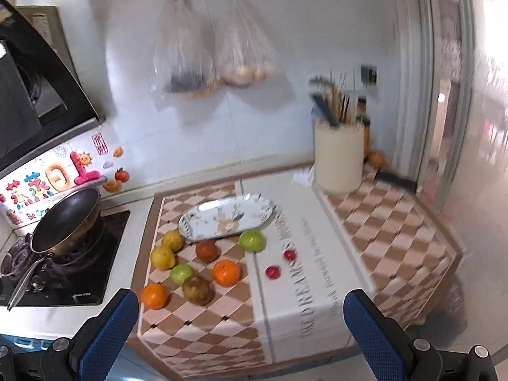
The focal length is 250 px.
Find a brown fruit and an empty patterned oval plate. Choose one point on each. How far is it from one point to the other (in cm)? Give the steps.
Brown fruit: pixel (197, 290), depth ≈ 51.7 cm
Empty patterned oval plate: pixel (202, 228), depth ≈ 72.2 cm
Difference across the image ≈ 12.6 cm
Depth difference = 72.2 - 51.7 = 20.5 cm
Straight-line distance = √(difference across the image² + depth difference²) = √(12.6² + 20.5²) = 24.1 cm
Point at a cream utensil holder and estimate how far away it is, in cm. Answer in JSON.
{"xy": [339, 160], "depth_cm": 65.7}
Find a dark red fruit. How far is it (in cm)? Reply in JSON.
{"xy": [206, 250], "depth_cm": 60.9}
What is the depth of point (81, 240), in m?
0.620
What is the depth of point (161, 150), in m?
0.820
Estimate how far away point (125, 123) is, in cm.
73.1
